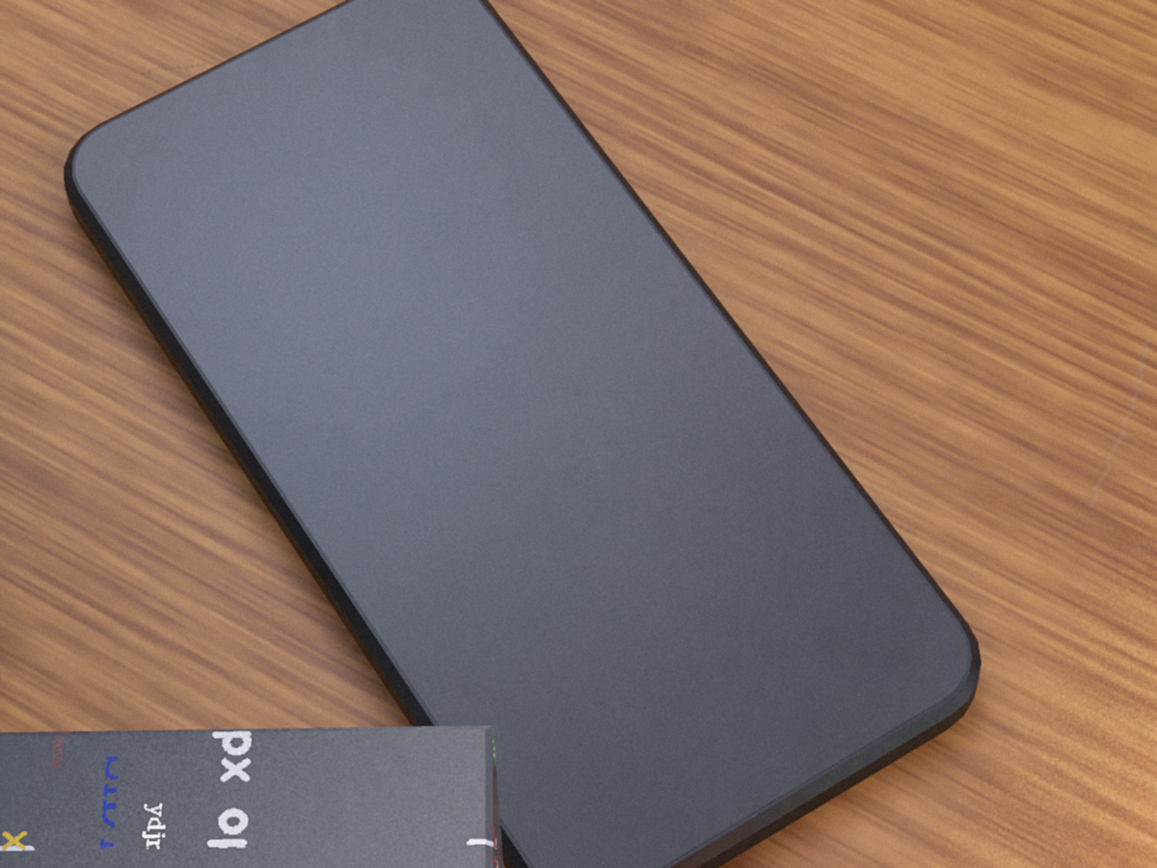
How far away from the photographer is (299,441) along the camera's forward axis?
0.47 metres

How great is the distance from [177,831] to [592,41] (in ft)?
0.66

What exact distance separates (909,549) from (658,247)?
6.2 cm

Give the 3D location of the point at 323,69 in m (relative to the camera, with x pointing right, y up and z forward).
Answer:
(-0.040, 0.057, 0.500)

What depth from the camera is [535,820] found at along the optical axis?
1.436 feet

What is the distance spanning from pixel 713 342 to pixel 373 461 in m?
0.05

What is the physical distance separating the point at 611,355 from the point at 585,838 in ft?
0.25

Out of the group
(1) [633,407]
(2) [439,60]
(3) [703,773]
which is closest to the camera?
(3) [703,773]

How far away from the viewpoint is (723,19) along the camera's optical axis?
515 mm

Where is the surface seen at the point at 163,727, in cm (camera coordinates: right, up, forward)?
(-5.9, -4.2, 45.4)

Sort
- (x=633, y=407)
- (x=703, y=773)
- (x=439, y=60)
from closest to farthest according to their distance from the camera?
(x=703, y=773), (x=633, y=407), (x=439, y=60)

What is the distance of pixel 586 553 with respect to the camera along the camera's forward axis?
1.503 feet

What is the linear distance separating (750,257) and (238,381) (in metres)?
0.08

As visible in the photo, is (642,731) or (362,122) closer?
(642,731)

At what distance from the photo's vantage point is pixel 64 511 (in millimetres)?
471

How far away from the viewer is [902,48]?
20.14 inches

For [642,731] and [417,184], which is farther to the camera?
[417,184]

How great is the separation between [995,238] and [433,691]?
117mm

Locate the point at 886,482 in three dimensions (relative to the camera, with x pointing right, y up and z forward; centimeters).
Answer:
(4.5, -0.7, 47.3)

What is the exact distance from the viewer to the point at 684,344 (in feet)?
1.56

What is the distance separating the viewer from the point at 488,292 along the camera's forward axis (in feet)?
1.57

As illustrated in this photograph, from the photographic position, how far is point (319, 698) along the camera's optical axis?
45.6 centimetres
